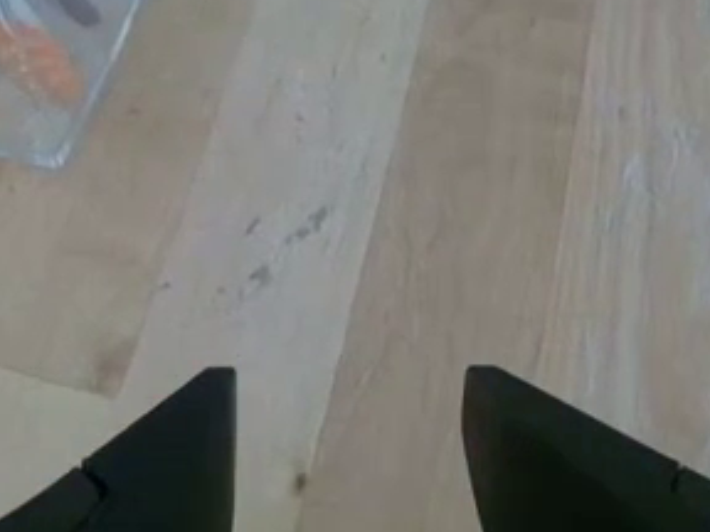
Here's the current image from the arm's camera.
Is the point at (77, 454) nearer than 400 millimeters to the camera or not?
yes

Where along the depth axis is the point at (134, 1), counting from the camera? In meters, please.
around 0.212 meters

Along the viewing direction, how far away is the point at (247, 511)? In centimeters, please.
around 17.4 centimeters

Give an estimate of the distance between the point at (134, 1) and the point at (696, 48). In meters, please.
around 0.160 meters

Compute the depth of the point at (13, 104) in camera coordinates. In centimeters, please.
around 19.6 centimeters

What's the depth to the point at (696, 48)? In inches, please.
around 9.4 inches

